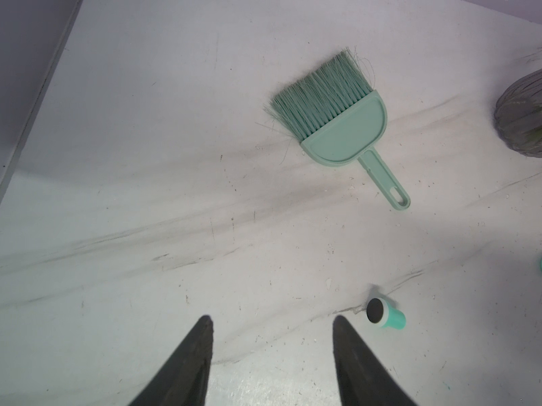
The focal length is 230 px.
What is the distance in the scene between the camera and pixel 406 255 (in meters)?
0.264

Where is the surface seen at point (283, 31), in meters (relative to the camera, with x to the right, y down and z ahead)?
(0.017, -0.212, 0.297)

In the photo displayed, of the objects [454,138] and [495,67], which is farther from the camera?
[495,67]

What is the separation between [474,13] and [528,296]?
378mm

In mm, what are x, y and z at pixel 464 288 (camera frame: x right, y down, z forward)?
(227, 93, 264)

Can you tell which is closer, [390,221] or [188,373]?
[188,373]

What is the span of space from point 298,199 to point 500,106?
11.84 inches

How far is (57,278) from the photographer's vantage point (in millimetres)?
229

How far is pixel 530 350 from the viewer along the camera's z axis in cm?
25.9

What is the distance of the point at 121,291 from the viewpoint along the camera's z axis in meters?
0.232

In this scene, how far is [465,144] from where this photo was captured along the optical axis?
29.5 centimetres

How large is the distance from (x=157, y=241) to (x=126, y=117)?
137 millimetres

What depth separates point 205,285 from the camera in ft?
0.787

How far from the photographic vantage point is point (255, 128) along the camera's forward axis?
27.2cm

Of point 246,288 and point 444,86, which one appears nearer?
point 246,288

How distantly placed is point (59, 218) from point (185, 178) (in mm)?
129

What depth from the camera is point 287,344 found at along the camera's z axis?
0.779 feet

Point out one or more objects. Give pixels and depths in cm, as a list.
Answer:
- green stamp [384, 316]: 22.6 cm
